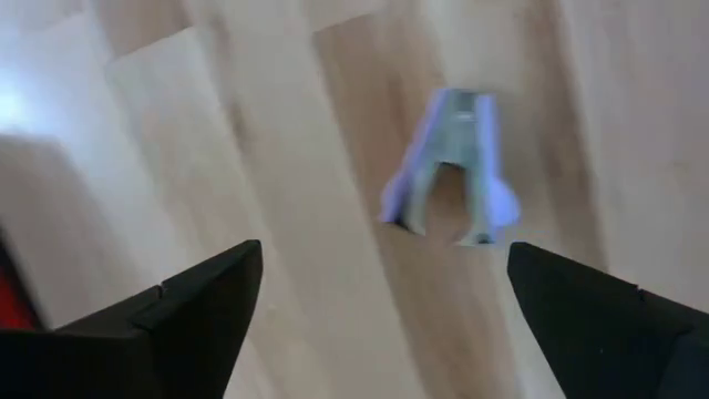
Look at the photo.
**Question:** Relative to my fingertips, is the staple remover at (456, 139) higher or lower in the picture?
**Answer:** higher

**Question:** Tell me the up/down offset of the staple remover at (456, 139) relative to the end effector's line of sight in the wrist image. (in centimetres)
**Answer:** 3.3 up

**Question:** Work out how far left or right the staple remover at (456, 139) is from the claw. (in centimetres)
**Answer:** 2.5 to the right

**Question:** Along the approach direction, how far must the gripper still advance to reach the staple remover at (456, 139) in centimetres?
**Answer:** 2.9

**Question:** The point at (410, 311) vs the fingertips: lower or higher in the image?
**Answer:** lower

